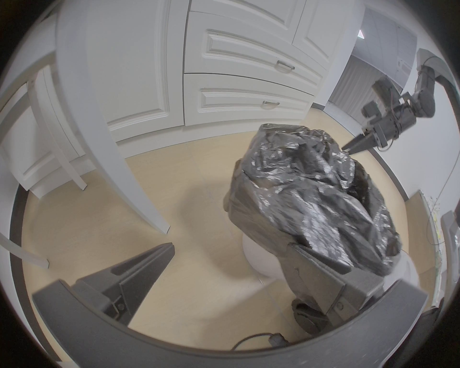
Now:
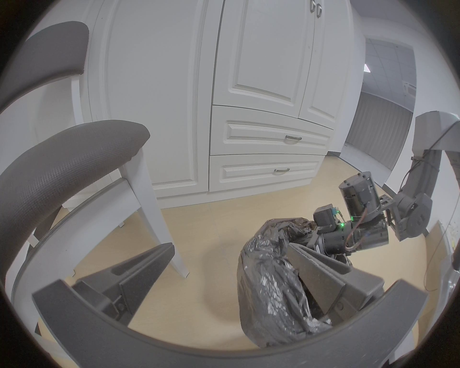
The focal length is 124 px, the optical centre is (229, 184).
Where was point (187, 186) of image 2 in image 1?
[156, 120]
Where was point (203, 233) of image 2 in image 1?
[182, 176]
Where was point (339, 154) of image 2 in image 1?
[323, 107]
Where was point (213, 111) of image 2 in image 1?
[190, 17]
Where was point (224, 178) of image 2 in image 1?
[204, 106]
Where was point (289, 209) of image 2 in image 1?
hidden
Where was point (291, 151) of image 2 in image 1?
[282, 81]
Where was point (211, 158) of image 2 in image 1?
[186, 77]
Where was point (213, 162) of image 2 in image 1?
[188, 83]
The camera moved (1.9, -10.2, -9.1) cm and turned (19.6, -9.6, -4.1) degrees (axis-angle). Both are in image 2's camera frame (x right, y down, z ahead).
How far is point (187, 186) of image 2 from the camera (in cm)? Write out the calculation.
In image 1: (156, 120)
Lens distortion: too large to triangulate
Depth by eye ≈ 51.7 cm
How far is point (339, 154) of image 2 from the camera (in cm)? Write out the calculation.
In image 1: (323, 107)
Lens distortion: too large to triangulate
Depth by eye ≈ 179.1 cm
